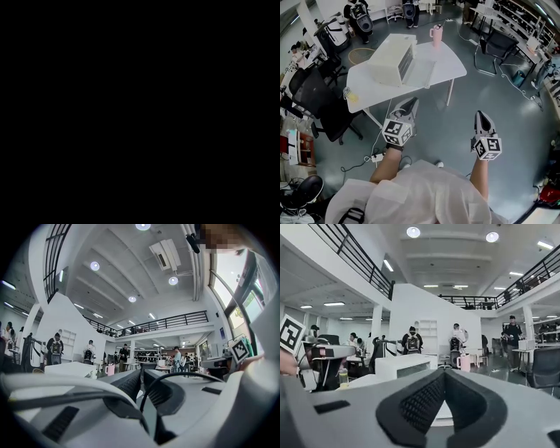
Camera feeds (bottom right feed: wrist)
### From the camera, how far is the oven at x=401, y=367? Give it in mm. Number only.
682

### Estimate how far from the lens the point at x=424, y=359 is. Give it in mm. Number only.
839

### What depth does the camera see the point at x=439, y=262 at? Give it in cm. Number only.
582.1

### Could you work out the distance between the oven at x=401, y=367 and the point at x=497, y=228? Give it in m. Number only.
6.439

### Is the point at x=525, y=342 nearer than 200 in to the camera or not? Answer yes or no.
yes

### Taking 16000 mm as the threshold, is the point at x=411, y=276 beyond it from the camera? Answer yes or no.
no

